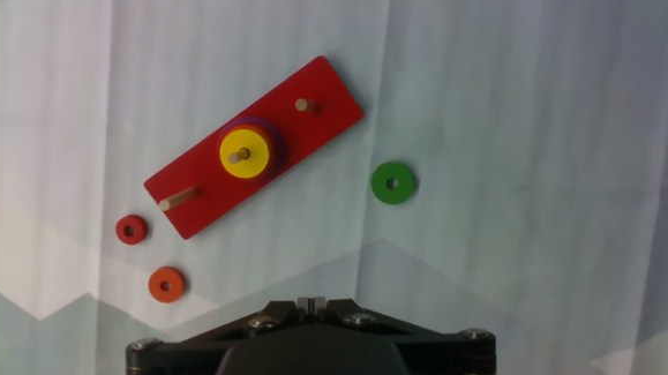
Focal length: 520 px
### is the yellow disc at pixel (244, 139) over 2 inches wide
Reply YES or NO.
NO.

